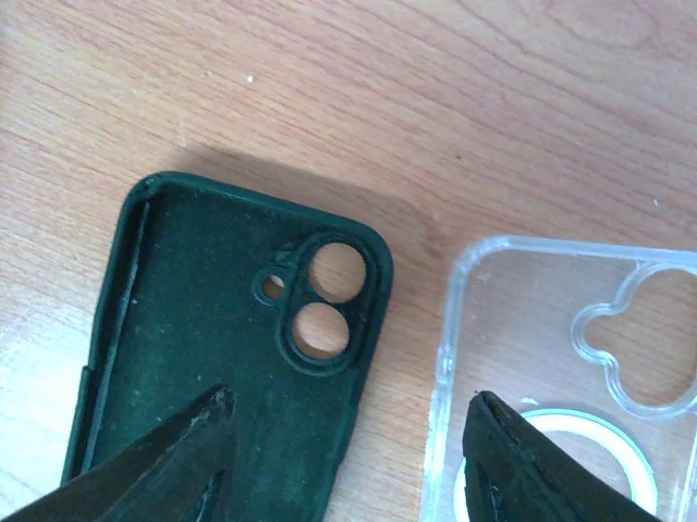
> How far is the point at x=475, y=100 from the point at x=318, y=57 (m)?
About 0.045 meters.
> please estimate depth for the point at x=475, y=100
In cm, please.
About 11.5 centimeters.
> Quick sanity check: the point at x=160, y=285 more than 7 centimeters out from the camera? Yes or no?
Yes.
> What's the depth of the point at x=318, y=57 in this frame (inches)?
About 4.6 inches.
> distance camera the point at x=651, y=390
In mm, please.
About 119 millimeters.
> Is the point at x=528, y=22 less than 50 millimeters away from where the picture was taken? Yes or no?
No.
